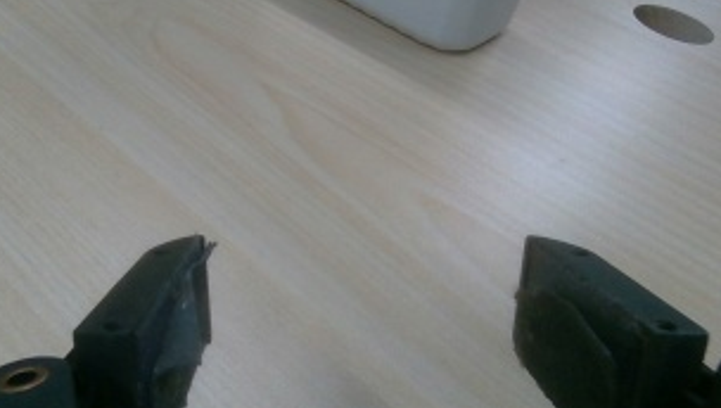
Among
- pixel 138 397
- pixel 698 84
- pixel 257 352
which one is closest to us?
pixel 138 397

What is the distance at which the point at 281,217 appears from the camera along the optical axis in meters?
0.171

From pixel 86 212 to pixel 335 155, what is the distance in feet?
0.294

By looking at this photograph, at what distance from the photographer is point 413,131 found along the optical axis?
0.714 ft

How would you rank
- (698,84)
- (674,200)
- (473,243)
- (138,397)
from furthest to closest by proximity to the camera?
(698,84), (674,200), (473,243), (138,397)

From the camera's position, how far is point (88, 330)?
62 millimetres

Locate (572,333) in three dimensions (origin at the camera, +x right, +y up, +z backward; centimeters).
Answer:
(3.3, -2.0, -8.2)

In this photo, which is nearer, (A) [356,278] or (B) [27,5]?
(A) [356,278]

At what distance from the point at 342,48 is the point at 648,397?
0.214 m

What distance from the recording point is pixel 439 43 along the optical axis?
262 millimetres

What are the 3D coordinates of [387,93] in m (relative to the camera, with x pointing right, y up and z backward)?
(0.011, 0.049, -0.234)

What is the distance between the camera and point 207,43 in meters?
0.234

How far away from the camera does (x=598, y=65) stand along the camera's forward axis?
0.948 feet

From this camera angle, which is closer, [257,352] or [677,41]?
[257,352]

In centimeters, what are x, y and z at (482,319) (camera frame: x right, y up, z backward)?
(3.7, -3.5, -15.9)

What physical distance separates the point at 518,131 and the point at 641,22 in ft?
0.574

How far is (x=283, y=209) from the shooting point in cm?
17.3

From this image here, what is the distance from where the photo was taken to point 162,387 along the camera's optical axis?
0.070 meters

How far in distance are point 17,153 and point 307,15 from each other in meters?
0.156

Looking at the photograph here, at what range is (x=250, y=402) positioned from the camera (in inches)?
4.97

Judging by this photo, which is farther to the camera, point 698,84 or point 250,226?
point 698,84

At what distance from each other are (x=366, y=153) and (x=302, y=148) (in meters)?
0.025

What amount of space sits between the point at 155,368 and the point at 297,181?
0.396 ft
